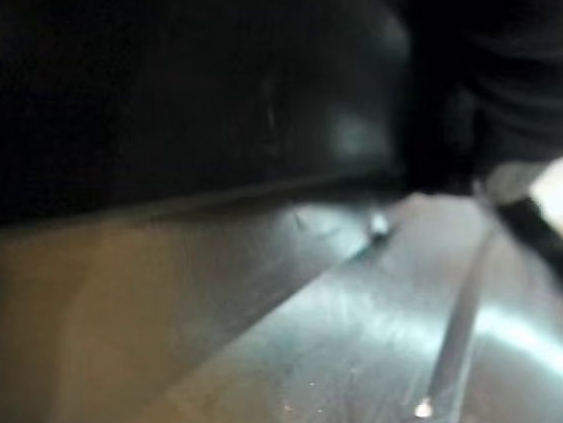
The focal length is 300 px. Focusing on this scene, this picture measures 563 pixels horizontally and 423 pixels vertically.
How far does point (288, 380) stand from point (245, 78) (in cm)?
7.9

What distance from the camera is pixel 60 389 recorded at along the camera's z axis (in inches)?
4.16

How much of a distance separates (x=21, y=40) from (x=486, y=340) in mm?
167

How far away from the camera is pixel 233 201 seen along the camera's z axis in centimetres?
6.1

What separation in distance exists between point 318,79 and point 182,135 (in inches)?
1.43

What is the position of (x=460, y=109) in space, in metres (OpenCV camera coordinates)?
(0.064, -0.036, 0.105)

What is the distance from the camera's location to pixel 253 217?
0.064m

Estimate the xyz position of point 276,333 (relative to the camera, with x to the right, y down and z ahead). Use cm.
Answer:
(-0.1, 3.7, 8.9)

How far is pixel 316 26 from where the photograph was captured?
2.70 inches

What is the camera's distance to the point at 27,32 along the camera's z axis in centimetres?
7.2

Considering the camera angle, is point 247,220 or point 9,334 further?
point 9,334

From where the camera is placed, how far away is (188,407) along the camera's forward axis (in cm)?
9.2

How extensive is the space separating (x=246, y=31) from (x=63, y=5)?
4.3cm

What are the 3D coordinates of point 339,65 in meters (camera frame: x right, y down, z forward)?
(0.016, -0.041, 0.085)

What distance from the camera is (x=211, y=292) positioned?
0.204 ft

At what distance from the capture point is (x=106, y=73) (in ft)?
0.274

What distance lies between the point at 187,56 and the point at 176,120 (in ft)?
0.047

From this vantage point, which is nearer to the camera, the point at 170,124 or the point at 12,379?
the point at 170,124

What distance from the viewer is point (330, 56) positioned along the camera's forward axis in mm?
82

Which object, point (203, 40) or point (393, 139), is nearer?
point (203, 40)
